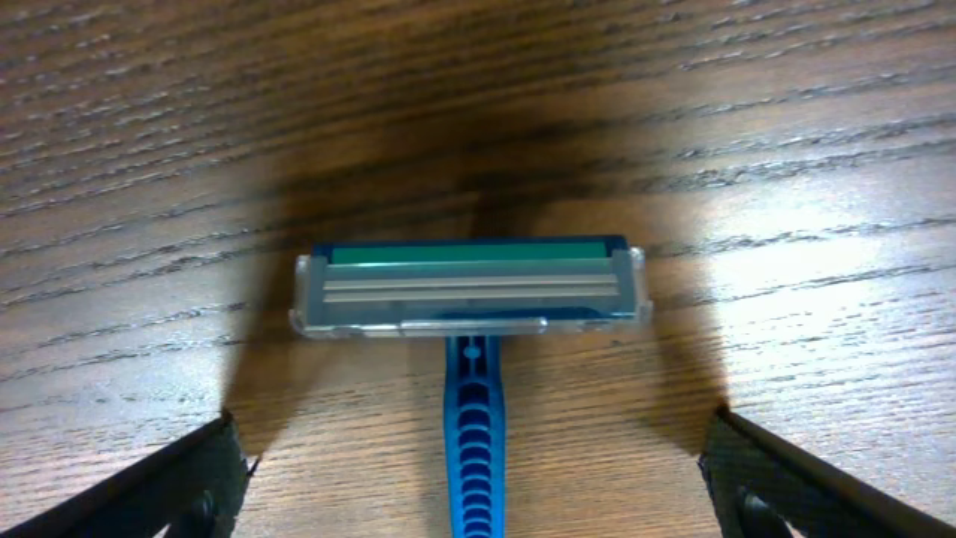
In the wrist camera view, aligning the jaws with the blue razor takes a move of 0.0 cm left and 4.3 cm up.
